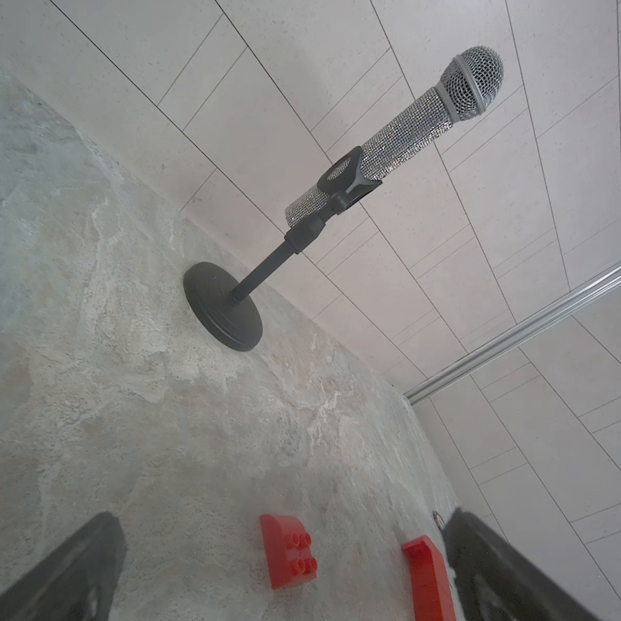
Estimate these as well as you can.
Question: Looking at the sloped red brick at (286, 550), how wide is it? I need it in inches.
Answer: 1.4 in

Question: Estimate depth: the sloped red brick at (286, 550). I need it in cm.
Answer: 24.4 cm

